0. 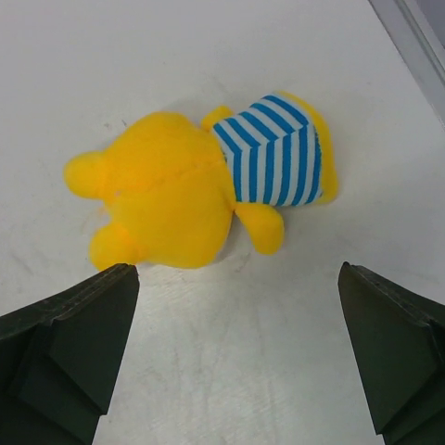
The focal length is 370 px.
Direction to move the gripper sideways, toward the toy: left.
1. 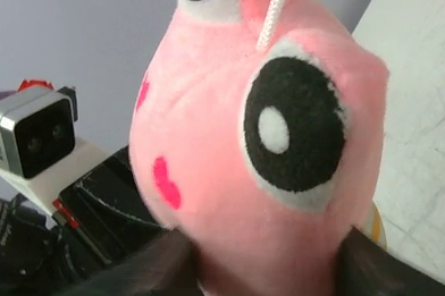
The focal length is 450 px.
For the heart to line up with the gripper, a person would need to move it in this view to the right.
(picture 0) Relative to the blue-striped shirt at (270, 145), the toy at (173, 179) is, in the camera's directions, 7cm left, 2cm down and 0cm back.
